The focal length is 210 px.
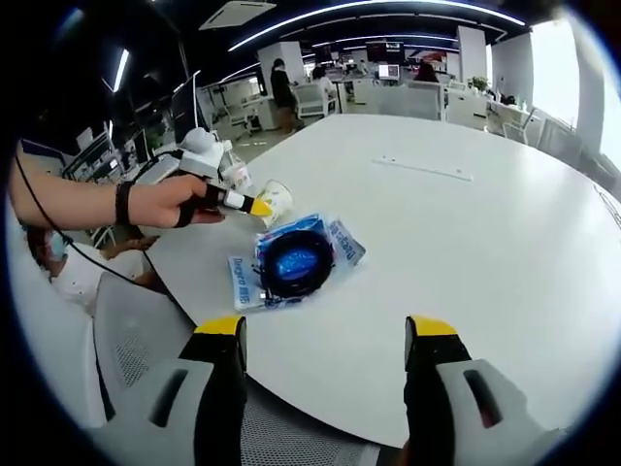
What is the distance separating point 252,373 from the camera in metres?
0.20

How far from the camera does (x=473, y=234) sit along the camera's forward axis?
0.979 ft

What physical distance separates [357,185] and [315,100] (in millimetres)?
2743

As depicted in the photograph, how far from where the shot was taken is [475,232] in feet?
0.98

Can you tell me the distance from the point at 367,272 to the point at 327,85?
3.10 metres

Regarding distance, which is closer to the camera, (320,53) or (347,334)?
(347,334)

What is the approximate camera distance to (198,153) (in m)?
0.26

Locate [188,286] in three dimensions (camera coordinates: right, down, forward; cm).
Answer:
(-25.1, 11.5, 32.1)

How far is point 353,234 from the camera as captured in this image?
0.36 metres

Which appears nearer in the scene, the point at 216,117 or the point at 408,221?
the point at 408,221

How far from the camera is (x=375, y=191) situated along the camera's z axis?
0.44 meters

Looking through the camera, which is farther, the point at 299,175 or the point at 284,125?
the point at 284,125

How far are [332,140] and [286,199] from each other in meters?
0.47

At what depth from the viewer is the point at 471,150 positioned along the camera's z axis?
1.787 ft

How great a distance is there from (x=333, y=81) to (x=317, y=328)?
11.202 ft

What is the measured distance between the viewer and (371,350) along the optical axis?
8.13 inches

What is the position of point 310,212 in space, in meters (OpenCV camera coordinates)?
(-0.020, -0.030, 0.422)
